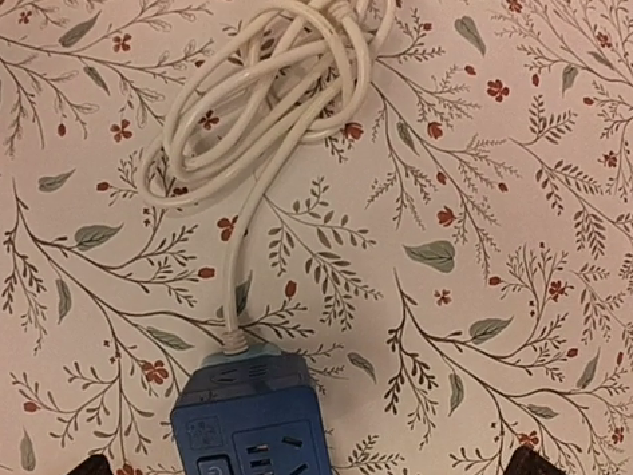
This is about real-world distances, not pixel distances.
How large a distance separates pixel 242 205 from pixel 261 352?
0.272 ft

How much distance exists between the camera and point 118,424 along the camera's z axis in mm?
243

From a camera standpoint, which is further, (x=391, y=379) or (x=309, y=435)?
(x=391, y=379)

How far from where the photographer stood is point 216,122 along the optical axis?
0.869 feet

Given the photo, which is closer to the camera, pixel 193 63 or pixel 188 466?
pixel 188 466

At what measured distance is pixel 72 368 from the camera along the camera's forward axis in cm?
24.3

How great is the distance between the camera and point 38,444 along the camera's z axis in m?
0.235

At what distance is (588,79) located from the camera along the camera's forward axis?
300mm

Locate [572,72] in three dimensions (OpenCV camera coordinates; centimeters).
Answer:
(19.6, -12.7, 29.9)

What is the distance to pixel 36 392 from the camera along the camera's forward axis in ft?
0.781

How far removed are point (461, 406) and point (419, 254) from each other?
10.1cm

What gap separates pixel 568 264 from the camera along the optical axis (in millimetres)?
285

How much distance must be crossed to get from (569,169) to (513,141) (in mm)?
50

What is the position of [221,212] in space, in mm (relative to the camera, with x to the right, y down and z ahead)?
(-55, -15, 261)

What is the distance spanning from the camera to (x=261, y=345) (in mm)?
255

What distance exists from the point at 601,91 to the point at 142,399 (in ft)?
1.294

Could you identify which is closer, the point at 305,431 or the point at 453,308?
the point at 305,431

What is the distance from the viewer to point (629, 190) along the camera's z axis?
297 mm

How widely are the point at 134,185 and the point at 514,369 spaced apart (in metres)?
0.267

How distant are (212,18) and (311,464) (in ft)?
0.865

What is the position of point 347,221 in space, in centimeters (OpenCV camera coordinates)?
(1.8, -0.9, 26.9)
